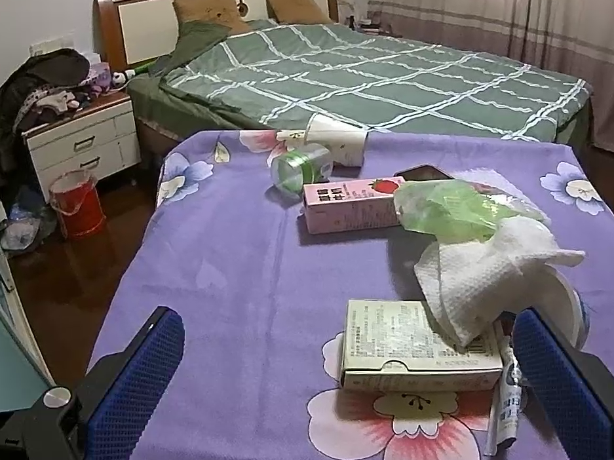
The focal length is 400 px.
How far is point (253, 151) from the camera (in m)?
0.62
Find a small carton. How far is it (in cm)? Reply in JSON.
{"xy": [422, 354], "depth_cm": 27.8}
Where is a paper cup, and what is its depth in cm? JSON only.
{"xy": [337, 141], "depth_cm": 56.8}
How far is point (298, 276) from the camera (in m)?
0.39
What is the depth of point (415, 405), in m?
0.27
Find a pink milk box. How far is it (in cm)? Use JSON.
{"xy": [350, 206], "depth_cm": 44.6}
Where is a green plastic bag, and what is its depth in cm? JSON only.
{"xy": [445, 213], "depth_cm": 35.6}
